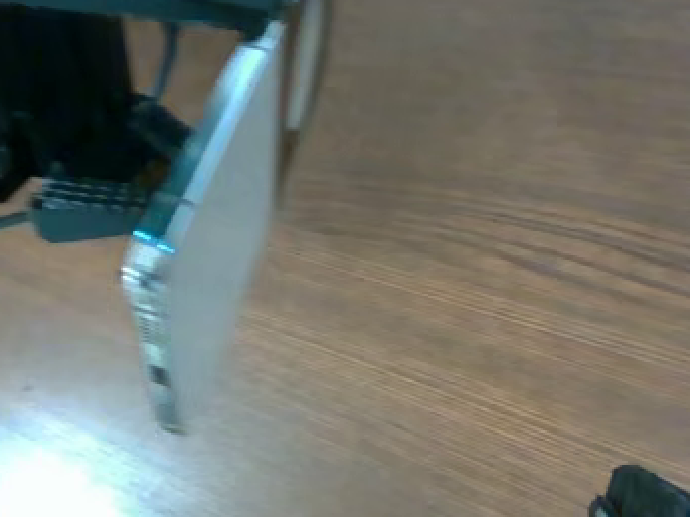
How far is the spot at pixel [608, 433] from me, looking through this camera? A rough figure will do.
Close to 0.30 m.
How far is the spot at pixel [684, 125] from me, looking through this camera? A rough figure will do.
Close to 0.33 m.
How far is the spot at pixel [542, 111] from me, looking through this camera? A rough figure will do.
Close to 0.36 m.
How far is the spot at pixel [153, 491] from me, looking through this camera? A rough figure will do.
Close to 0.37 m.
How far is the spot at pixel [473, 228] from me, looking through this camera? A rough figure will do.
Close to 0.35 m.
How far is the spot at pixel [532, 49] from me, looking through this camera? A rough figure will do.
Close to 0.37 m.
